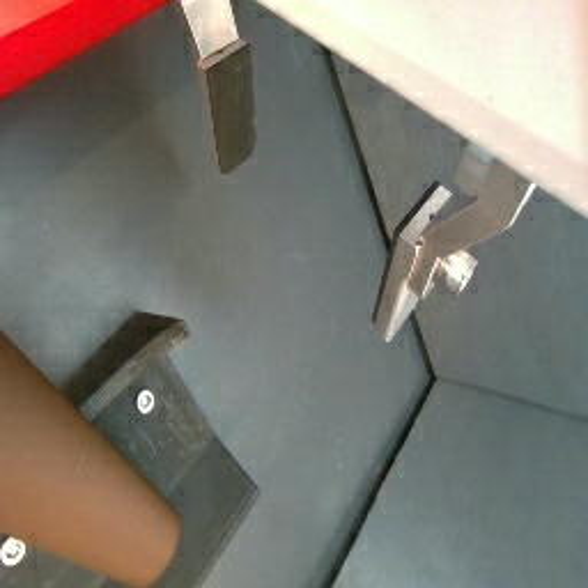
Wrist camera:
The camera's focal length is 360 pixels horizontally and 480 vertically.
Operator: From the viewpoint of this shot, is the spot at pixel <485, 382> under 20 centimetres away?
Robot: no
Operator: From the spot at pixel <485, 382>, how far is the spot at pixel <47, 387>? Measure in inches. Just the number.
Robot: 15.2
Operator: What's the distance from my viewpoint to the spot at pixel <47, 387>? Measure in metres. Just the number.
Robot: 0.109
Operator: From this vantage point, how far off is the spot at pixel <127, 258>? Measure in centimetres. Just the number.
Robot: 20.7
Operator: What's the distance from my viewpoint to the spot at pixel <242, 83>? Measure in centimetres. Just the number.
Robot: 13.9
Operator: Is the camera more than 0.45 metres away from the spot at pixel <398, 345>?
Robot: no
